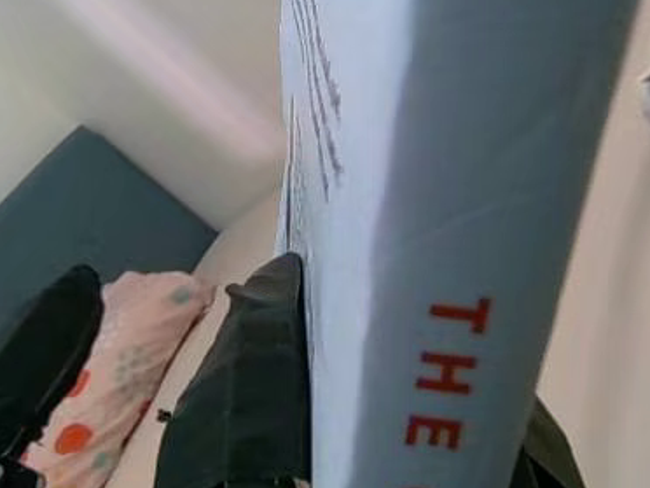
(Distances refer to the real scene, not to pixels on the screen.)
### Distance from the spot at pixel <144, 387> to the spot at pixel <647, 387>?
Roughly 92.7 cm.

### how far away is the spot at pixel <44, 394> from the camera in this shot
It's 25.5 cm away.

### From the camera, how far is the spot at pixel <402, 334>?
It's roughly 6.2 cm from the lens.

### Give me the depth of the spot at pixel <367, 118>.
Its depth is about 6.1 cm.

### Depth estimate for the spot at pixel <458, 373>, please.
It's 6.3 cm away.

### Compute the depth of the spot at pixel <346, 147> in camera coordinates.
I'd estimate 6.5 cm.

### Along the viewing direction, how far away is the spot at pixel <647, 387>?
The depth is 37.8 cm.

